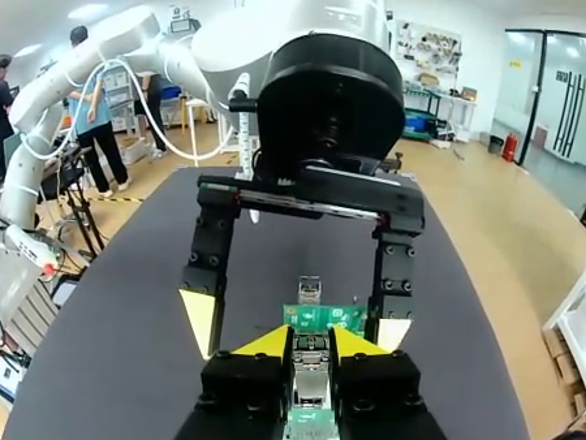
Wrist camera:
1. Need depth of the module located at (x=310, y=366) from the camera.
That's 11cm.
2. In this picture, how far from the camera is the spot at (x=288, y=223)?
That's 52cm.
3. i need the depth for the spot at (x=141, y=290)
37cm or so.
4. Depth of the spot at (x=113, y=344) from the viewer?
It's about 29cm away.
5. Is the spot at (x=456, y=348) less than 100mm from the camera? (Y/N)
N.
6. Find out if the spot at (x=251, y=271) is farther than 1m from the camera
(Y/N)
N.
